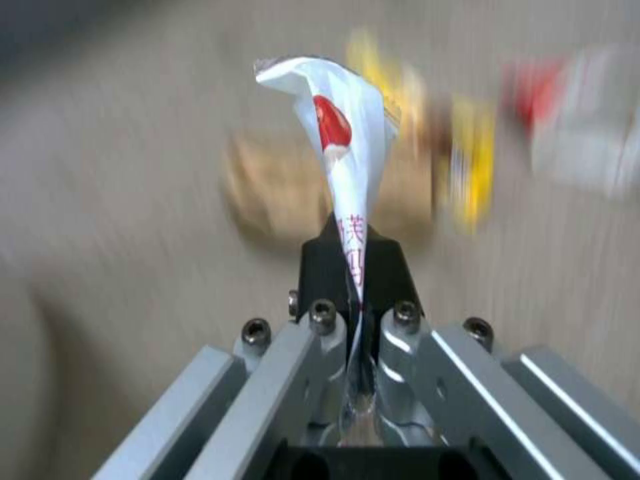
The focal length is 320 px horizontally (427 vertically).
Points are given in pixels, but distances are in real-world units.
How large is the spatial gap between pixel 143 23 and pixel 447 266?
576mm

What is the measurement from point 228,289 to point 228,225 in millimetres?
61

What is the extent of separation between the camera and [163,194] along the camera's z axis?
37.1 centimetres

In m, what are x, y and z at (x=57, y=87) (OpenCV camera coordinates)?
(-0.408, -0.183, 0.499)

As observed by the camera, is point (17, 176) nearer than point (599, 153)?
No

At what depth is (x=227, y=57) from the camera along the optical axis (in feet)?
1.69

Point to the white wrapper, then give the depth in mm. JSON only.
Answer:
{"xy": [347, 173], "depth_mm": 121}

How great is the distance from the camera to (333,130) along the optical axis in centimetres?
12.5

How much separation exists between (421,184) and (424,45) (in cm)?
26.0

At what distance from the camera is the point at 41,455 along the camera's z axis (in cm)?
24.2

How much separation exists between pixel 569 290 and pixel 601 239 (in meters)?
0.06

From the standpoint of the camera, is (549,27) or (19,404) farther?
(549,27)

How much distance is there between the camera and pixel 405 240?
0.30 meters

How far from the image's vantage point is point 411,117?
0.36 metres

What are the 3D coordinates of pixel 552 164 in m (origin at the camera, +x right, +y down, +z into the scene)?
(0.233, -0.060, 0.321)

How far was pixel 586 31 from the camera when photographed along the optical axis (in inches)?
18.86

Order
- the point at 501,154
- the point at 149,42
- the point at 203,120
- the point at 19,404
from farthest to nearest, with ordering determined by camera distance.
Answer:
1. the point at 149,42
2. the point at 203,120
3. the point at 501,154
4. the point at 19,404

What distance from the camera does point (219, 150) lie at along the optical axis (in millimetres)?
400
